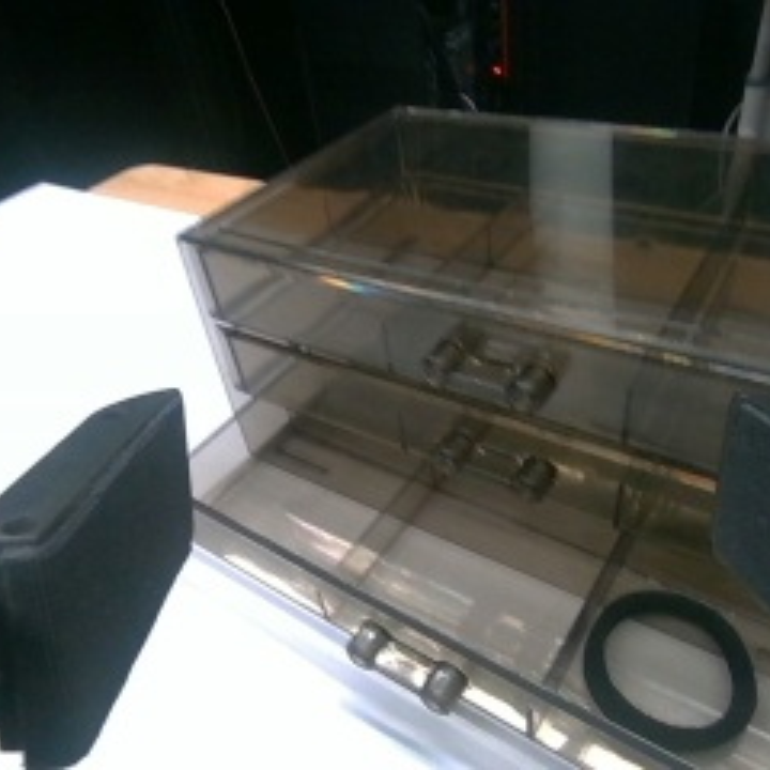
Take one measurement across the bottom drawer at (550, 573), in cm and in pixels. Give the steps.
Real span ≈ 7.7 cm
Edge pixels: (506, 721), (589, 444)
Apparent span = sqrt((589 - 506)^2 + (721 - 444)^2) = 289 px
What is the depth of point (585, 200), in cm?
26.8
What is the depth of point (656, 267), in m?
0.260
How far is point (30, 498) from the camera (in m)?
0.067
